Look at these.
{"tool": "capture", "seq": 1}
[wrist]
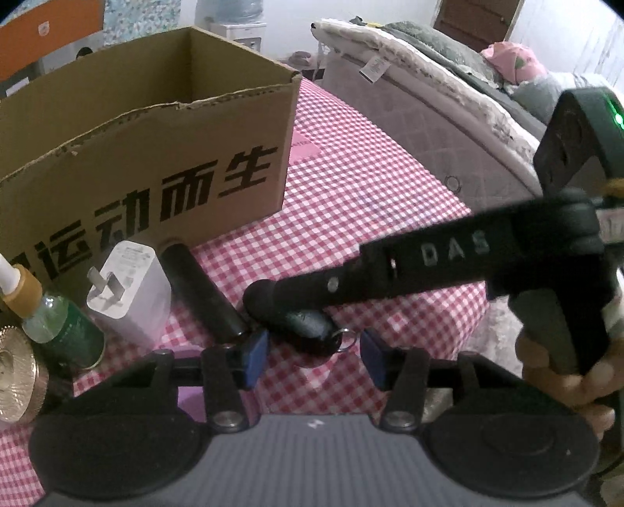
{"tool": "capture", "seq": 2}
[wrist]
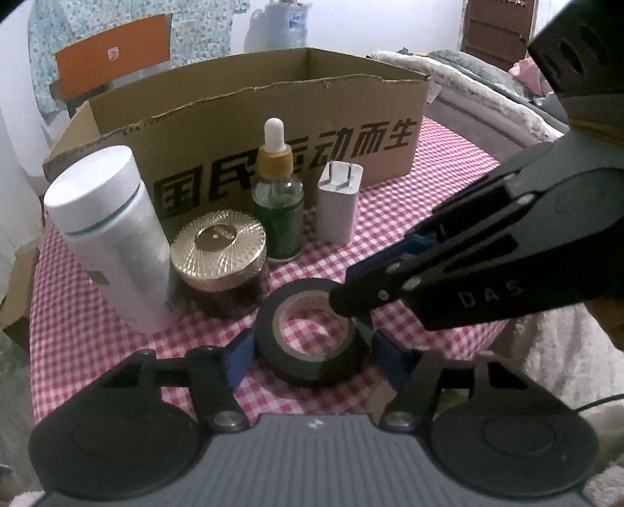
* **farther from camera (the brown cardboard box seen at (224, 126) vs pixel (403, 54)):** Pixel (403, 54).
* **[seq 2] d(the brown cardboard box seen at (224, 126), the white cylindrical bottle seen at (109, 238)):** 94mm.
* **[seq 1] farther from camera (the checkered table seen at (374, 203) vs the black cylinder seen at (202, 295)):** The checkered table.
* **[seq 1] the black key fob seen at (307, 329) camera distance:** 149mm.
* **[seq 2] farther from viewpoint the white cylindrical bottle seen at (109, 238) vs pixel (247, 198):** Pixel (247, 198).
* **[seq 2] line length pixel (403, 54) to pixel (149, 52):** 899mm.
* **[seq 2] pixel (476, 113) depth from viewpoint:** 548mm.
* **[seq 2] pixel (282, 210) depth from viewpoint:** 174mm.
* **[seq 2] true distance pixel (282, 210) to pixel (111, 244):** 100mm.
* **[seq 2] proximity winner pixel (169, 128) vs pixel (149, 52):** Pixel (169, 128).
